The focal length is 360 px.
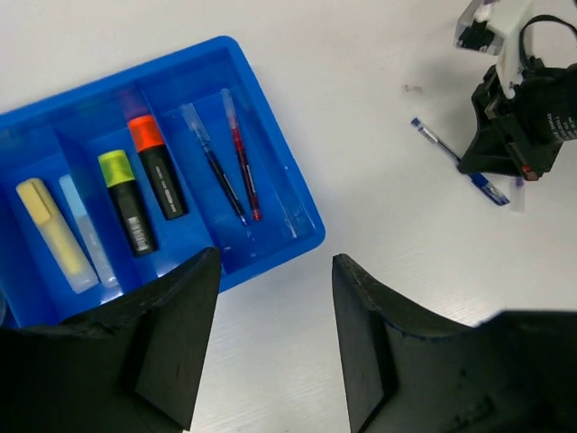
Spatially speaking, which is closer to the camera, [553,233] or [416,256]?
[416,256]

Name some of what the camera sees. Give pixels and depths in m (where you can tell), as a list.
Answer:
- yellow-capped highlighter [126,200]: 0.338 m
- blue pen [433,140]: 0.412 m
- pale blue bar [87,230]
- red pen [242,162]: 0.367 m
- dark-inked pen [216,171]: 0.361 m
- cream bar [54,225]: 0.327 m

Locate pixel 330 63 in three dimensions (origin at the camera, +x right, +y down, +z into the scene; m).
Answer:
(0.048, -0.179, 0.404)

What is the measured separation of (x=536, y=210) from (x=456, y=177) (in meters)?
0.110

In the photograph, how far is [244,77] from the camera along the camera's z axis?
0.996 feet

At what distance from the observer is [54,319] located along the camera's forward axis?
1.071 feet

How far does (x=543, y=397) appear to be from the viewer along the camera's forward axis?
31 millimetres

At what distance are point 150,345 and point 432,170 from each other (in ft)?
1.291

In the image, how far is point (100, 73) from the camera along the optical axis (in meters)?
0.368

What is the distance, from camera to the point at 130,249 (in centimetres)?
34.8

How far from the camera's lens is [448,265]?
1.311 feet

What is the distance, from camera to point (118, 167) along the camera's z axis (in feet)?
1.118

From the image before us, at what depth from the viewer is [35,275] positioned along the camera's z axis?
0.327 meters

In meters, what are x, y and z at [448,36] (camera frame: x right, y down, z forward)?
(0.195, -0.224, 0.428)

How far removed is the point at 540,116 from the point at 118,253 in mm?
383

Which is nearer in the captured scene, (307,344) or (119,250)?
(119,250)

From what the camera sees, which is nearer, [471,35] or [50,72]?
[471,35]

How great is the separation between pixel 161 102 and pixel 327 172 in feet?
0.605
